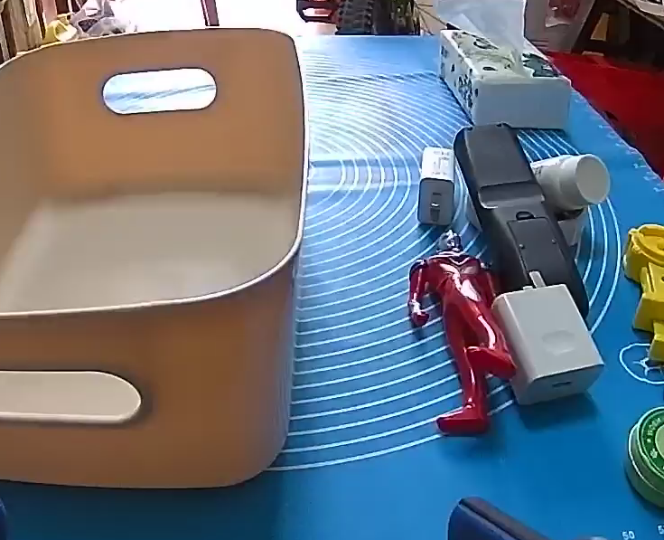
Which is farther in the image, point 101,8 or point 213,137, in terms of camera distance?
point 101,8

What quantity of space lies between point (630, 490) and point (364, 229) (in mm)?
245

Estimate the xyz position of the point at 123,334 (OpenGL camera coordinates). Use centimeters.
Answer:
(-6.7, -2.0, -20.9)

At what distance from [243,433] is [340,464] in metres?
0.062

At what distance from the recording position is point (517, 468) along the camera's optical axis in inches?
11.85

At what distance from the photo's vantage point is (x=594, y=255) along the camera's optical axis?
1.448 ft

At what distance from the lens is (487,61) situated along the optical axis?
58.6cm

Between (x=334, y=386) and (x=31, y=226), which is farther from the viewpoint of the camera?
(x=31, y=226)

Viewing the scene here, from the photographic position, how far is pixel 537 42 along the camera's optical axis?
65.60 inches

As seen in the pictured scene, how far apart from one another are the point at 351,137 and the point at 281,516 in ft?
1.207

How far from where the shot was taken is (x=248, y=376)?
238 millimetres

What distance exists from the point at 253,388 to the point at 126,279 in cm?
19.3

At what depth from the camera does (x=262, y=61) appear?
1.460 ft

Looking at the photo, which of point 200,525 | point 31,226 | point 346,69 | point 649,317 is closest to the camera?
point 200,525

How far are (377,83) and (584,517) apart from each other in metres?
0.499

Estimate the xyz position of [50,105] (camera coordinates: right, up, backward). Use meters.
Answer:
(-0.200, 0.124, -0.450)

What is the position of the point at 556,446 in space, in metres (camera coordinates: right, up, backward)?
(0.112, -0.083, -0.311)

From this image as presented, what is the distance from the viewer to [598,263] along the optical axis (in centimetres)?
43.4

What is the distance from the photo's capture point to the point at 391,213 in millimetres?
473

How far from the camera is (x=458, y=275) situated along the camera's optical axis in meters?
0.374

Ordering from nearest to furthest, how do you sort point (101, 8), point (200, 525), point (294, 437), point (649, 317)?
point (200, 525)
point (294, 437)
point (649, 317)
point (101, 8)

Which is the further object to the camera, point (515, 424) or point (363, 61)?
point (363, 61)

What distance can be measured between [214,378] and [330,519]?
0.092 m
